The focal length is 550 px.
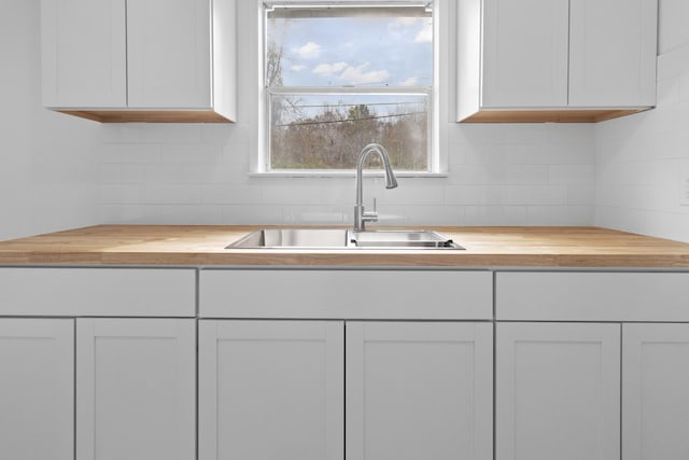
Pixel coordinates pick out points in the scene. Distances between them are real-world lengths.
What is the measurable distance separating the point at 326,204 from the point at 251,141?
1.54 feet

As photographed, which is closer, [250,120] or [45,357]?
[45,357]

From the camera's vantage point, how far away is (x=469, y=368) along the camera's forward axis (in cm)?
173

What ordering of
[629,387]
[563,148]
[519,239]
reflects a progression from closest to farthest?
[629,387] < [519,239] < [563,148]

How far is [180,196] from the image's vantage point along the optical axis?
2.66m

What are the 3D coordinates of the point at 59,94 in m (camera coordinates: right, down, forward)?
(-1.15, -0.55, 2.23)

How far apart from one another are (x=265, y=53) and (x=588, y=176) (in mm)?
1664

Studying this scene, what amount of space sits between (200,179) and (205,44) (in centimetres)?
68

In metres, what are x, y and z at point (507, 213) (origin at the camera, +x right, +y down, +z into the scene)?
(0.78, -0.08, 2.64)

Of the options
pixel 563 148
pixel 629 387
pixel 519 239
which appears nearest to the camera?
pixel 629 387

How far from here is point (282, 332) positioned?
1.73 m

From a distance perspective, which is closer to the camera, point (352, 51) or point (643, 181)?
point (643, 181)

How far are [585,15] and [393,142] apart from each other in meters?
0.99

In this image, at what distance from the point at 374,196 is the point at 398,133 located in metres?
0.35

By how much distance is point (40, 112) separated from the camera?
2518 mm

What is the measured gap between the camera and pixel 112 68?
7.27 feet

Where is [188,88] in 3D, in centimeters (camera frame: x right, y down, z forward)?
(-63, -57, 223)

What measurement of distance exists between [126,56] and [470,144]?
156 cm

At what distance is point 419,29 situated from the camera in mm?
2695

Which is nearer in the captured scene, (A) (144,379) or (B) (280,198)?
(A) (144,379)

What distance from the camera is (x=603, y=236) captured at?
2213 mm

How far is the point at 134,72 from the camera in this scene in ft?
7.29

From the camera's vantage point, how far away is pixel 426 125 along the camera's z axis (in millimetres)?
2719
